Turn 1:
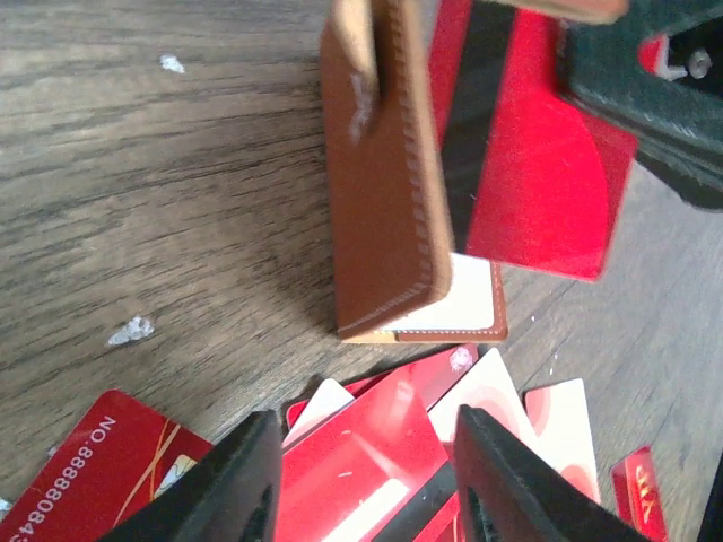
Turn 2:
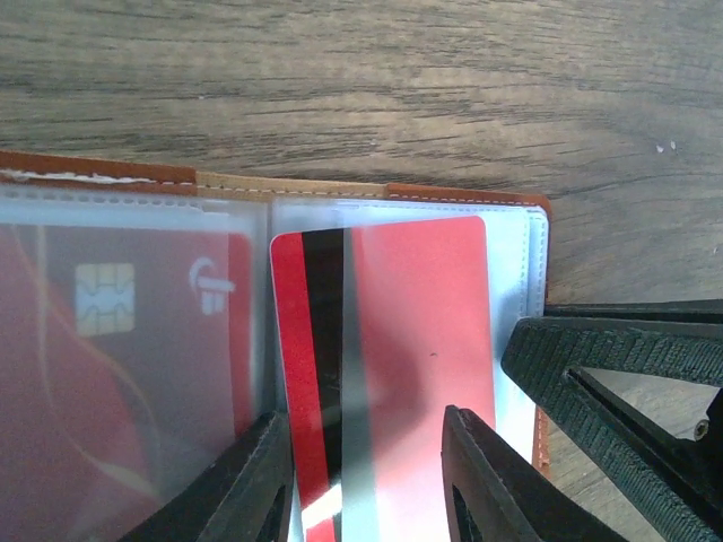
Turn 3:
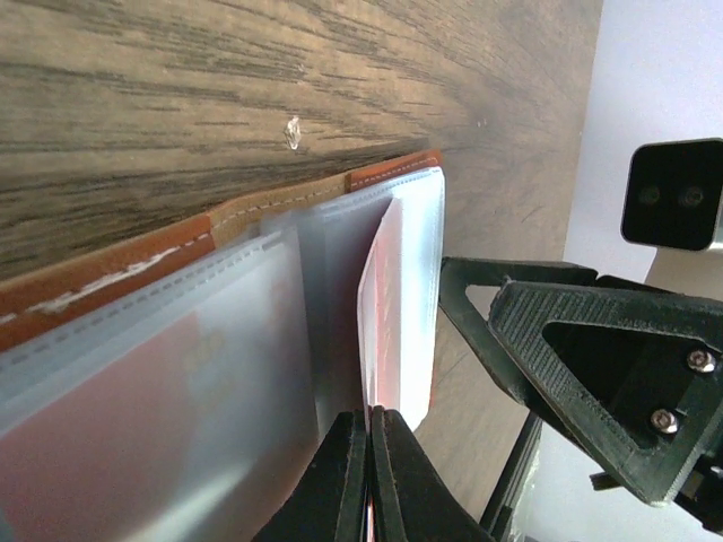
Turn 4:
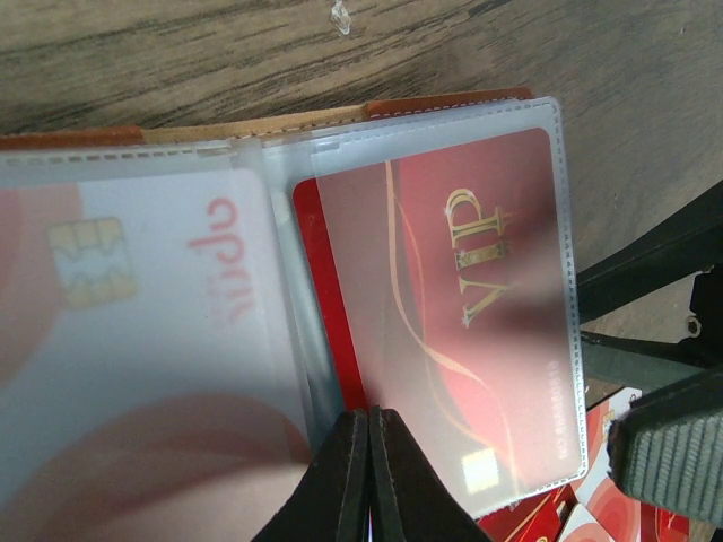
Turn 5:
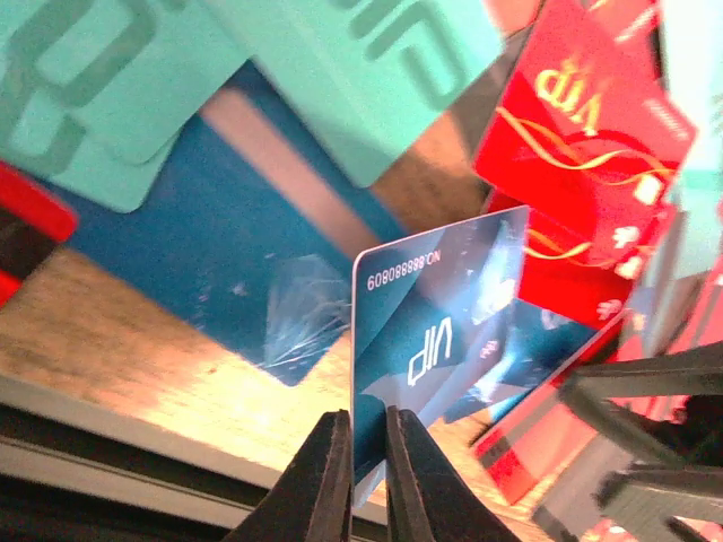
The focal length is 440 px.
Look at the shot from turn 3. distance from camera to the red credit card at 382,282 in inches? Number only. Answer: 4.8
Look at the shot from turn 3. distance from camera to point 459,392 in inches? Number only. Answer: 9.3
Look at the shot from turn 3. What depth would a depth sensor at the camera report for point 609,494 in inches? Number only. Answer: 24.2
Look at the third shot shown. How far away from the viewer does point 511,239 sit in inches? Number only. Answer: 10.8
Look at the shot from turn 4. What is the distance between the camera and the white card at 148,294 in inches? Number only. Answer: 2.5
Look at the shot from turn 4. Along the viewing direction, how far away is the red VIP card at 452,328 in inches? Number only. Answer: 3.8
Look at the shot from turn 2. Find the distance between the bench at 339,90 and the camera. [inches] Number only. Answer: 3.9
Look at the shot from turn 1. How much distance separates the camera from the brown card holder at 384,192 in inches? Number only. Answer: 3.8
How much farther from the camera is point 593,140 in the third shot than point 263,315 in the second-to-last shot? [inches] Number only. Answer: 16.9
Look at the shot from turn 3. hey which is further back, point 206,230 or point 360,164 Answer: point 360,164
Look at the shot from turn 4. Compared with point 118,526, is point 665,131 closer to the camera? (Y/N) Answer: N
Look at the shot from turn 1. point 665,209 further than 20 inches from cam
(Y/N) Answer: N
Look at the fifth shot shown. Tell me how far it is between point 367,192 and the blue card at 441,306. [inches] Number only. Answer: 1.3
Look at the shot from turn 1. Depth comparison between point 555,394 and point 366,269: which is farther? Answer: point 555,394
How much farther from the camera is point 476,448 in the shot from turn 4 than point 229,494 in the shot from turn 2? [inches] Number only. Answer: 1.7
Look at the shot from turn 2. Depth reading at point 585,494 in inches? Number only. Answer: 6.1
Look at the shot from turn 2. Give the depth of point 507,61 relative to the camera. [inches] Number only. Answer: 4.8
